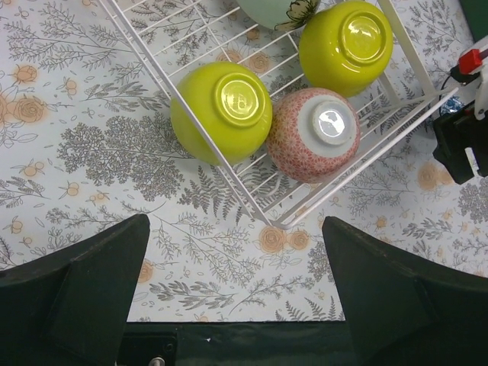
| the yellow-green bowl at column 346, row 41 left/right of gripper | Right |
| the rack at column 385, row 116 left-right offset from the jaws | Right 9.0 inches |
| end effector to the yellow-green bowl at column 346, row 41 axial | 9.7 inches |
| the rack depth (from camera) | 18.1 inches |
